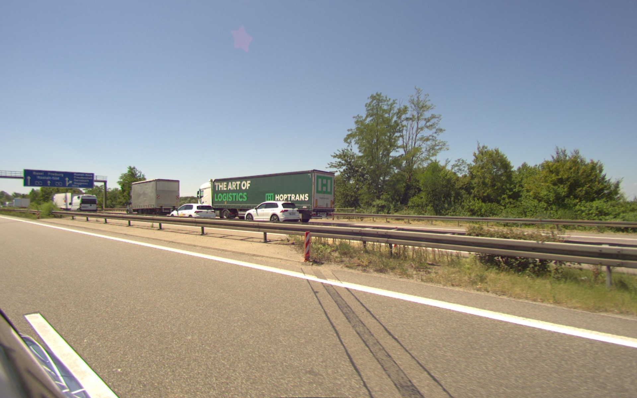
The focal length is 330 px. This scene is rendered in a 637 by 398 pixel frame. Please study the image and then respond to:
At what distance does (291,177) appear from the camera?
26.1m

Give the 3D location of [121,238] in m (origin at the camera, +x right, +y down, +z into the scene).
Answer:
(-7.91, 1.64, 13.64)

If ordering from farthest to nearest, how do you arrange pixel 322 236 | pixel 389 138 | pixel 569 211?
pixel 389 138
pixel 569 211
pixel 322 236

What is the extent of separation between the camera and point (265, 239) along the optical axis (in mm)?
11897

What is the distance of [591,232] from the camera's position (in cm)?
1926

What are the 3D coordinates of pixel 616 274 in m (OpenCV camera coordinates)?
(5.84, 1.43, 6.39)

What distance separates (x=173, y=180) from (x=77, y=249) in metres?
23.3

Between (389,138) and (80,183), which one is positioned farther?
(80,183)

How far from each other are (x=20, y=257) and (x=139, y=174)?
7493 centimetres

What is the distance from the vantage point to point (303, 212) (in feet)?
67.2

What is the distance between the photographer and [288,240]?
11.0 m

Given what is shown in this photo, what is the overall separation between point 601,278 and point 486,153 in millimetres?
25189

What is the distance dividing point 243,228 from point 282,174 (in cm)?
1588

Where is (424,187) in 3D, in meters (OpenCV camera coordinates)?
(9.72, -0.85, 29.00)

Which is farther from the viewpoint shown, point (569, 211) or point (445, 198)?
point (445, 198)

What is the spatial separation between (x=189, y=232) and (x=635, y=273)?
14.9m

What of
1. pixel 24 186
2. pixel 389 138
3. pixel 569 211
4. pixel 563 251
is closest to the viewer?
pixel 563 251

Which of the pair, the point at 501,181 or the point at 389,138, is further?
the point at 389,138

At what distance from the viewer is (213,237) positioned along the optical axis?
1282 cm

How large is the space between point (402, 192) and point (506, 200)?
9.12 metres

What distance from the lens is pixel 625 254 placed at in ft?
16.3

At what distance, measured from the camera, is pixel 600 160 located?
2277 centimetres

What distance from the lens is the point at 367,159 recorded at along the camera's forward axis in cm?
3410
